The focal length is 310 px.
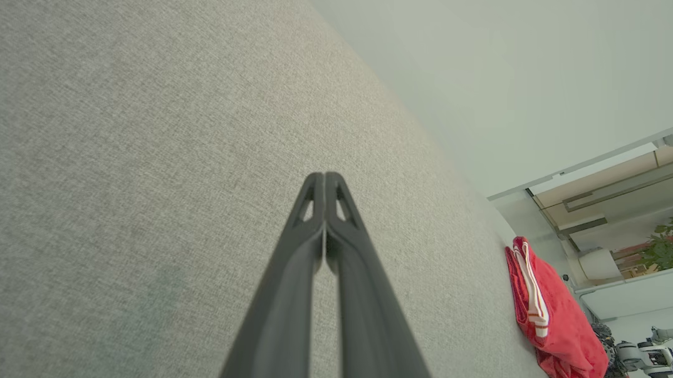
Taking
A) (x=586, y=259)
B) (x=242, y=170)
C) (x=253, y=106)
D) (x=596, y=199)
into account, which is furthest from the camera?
(x=586, y=259)

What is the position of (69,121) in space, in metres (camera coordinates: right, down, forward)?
(-0.120, -0.030, 0.125)

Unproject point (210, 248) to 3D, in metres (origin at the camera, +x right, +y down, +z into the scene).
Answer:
(-0.066, 0.031, 0.158)

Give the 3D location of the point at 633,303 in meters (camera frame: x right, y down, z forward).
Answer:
(2.507, 0.972, 2.696)

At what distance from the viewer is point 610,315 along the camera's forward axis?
2824 mm

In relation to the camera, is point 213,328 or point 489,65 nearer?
point 213,328

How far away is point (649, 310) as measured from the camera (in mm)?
2699

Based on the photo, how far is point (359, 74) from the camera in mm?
380

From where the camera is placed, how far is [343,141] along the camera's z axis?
270 millimetres

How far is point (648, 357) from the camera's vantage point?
2170 millimetres

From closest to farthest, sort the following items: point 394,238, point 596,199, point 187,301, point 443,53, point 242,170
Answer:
point 187,301, point 242,170, point 394,238, point 443,53, point 596,199

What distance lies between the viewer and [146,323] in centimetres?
13.3

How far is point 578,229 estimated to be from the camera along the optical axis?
355.5cm

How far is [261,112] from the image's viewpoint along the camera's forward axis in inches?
8.23

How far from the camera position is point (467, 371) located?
0.990ft

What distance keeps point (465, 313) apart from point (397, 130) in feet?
0.70

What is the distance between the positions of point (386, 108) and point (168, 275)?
324 millimetres

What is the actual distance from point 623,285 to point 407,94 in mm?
3017

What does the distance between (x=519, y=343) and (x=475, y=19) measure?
618mm

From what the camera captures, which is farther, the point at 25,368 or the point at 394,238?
the point at 394,238

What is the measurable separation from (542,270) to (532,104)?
0.47 m

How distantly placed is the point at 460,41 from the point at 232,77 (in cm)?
65.8

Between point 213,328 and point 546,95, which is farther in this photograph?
point 546,95
